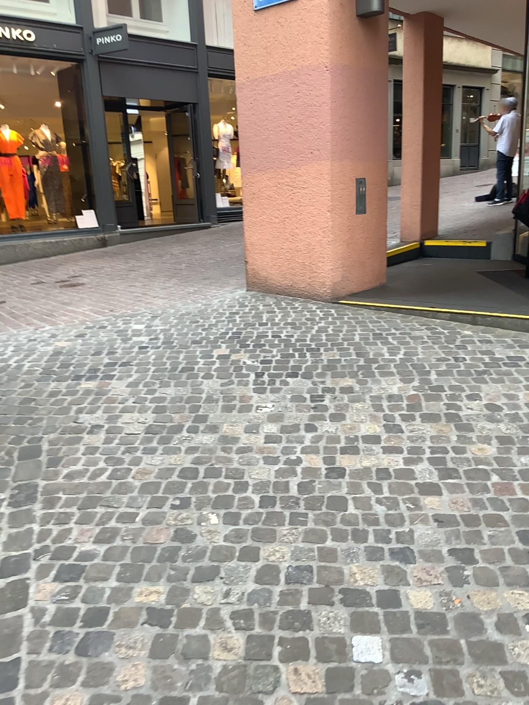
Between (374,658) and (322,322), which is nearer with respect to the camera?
(374,658)

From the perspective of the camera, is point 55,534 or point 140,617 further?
point 55,534

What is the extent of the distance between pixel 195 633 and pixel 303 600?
0.36 meters

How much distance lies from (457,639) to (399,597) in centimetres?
22

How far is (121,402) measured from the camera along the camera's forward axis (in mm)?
3414

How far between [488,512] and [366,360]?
1631mm

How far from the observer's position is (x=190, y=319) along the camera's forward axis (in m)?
4.91

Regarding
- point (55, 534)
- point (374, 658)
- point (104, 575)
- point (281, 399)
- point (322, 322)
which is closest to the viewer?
point (374, 658)

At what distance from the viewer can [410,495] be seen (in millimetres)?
2420

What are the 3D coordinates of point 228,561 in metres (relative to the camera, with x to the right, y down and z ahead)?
(-0.12, 0.78, 2.12)

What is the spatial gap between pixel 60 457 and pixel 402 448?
166cm

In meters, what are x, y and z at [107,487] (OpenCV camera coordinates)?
(-0.69, 0.64, 2.62)

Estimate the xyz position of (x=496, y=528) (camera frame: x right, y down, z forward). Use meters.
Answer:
(0.87, 0.69, 2.19)

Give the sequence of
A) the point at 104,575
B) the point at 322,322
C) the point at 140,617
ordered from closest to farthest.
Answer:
1. the point at 140,617
2. the point at 104,575
3. the point at 322,322

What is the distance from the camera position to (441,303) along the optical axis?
480cm

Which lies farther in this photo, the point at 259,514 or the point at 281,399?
the point at 281,399

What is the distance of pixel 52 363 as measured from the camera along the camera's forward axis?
407 centimetres

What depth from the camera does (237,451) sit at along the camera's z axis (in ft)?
9.27

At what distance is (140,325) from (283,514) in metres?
2.82

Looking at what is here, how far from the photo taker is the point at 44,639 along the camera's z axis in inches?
73.1

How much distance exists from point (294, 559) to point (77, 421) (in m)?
1.63

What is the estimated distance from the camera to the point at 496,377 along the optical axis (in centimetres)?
342

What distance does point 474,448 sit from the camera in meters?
2.73
